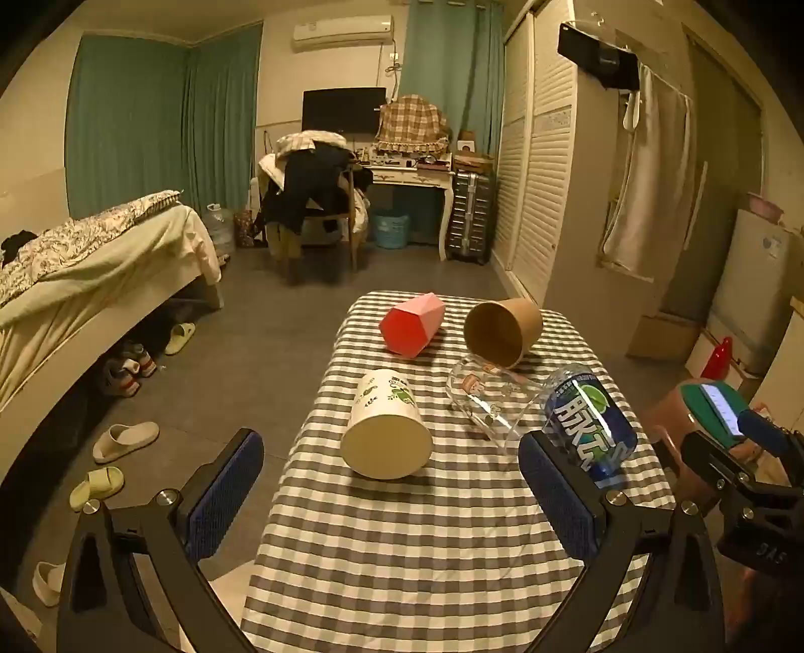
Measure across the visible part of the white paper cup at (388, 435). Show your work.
True size: about 8.7 cm
Endpoints: (376, 479), (405, 381)
Apparent size = sqrt((405 - 376)^2 + (479 - 381)^2) = 102 px
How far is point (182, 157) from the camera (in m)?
2.33
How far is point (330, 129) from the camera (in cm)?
214.7
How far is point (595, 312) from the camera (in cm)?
120.4
